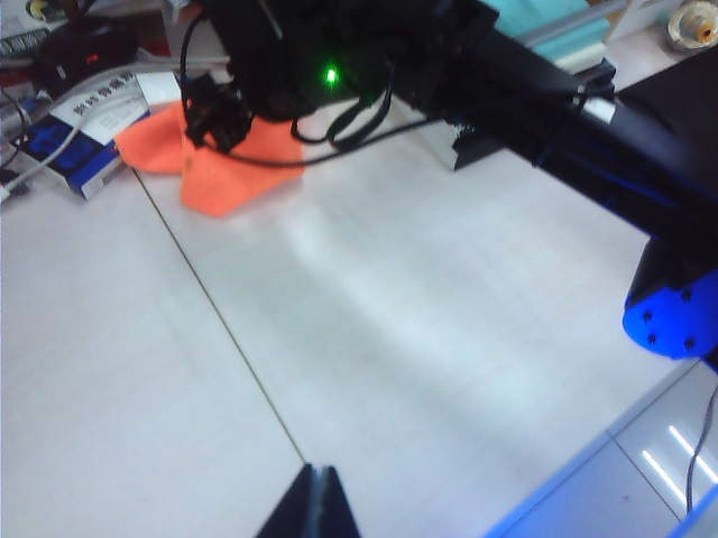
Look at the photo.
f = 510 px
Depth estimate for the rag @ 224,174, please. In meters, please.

Estimated at 0.541 m.

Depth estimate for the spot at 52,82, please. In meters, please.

Estimated at 0.544 m.

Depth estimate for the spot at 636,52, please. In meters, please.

Estimated at 0.809 m.

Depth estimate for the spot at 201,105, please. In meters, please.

Estimated at 0.405 m.

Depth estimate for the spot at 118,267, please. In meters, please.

Estimated at 0.497 m.

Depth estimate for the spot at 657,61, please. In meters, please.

Estimated at 0.805 m.

